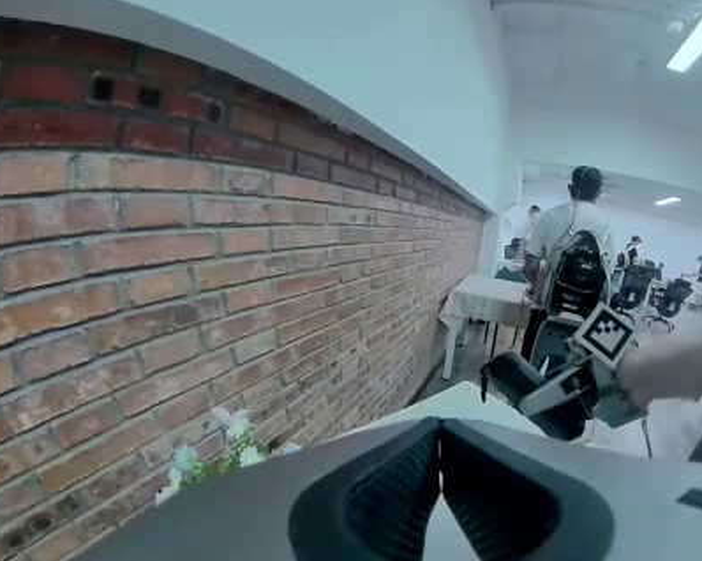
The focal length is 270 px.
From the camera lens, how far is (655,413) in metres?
1.125

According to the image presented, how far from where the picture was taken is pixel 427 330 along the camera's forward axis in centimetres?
166.4

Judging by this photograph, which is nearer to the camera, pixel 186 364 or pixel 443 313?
pixel 186 364

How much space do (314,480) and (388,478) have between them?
0.023 m

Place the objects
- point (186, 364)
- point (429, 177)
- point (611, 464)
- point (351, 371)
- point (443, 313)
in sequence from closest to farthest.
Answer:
point (611, 464)
point (186, 364)
point (351, 371)
point (429, 177)
point (443, 313)

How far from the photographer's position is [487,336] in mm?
2578

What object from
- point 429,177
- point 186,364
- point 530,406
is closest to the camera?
point 530,406

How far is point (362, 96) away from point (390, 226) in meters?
0.564

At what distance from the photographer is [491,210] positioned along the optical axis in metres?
2.474

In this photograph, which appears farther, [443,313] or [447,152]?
[443,313]

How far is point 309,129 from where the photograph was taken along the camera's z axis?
0.620 m

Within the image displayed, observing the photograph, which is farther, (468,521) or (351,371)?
(351,371)

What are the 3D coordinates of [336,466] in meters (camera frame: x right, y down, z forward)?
(-0.007, 0.057, 0.074)

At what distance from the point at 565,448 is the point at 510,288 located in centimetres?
220.8

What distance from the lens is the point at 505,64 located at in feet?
6.005

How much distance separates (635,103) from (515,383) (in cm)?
371.0

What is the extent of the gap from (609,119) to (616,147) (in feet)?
1.136

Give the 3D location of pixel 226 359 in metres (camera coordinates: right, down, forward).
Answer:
(-0.265, 0.159, 0.554)

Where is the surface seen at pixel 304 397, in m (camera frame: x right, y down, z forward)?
(-0.149, 0.341, 0.770)

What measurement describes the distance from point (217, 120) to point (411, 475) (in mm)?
576

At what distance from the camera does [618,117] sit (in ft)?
5.615

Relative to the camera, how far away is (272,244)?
61.3cm

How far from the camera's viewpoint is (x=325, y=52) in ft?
1.372
